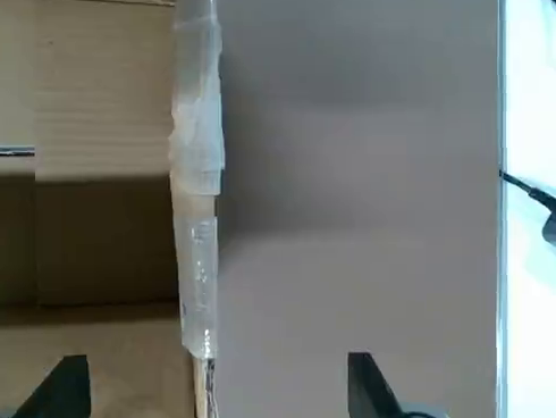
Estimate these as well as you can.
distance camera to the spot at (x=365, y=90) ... 368mm
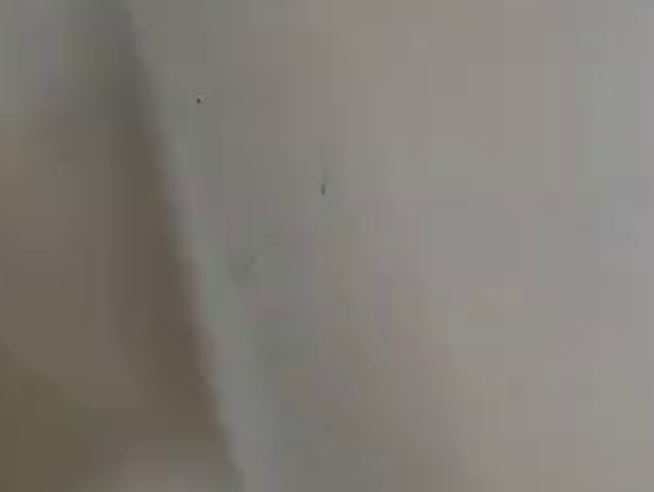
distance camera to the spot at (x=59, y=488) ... 666mm
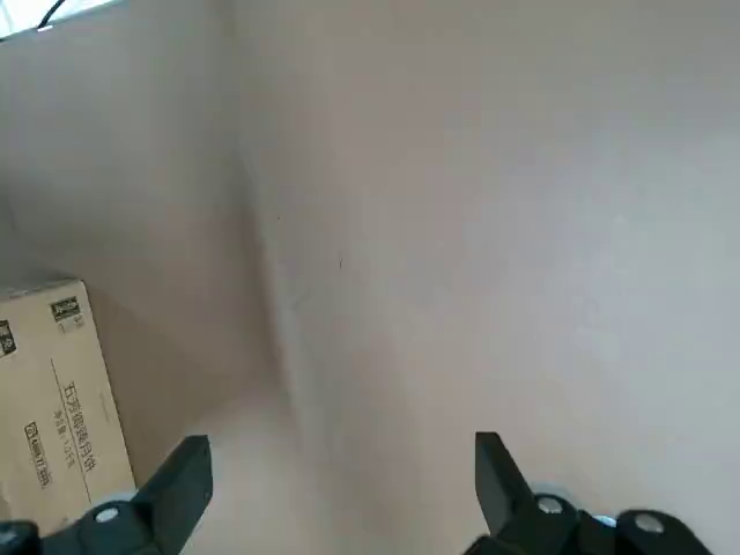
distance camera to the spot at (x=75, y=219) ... 598mm
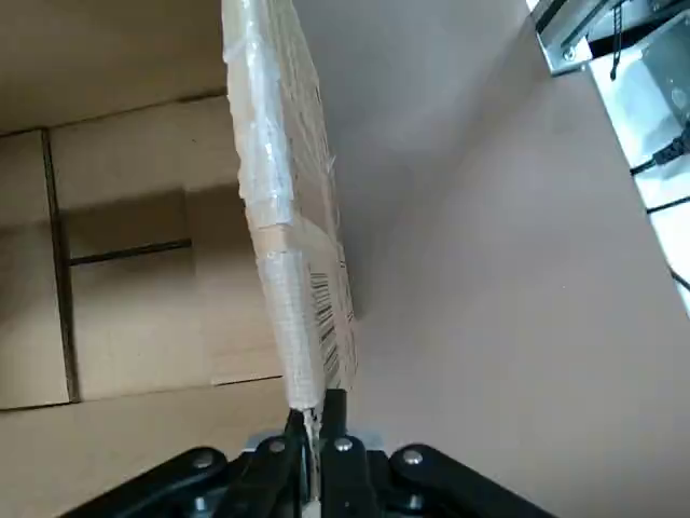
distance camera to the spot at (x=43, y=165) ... 354mm
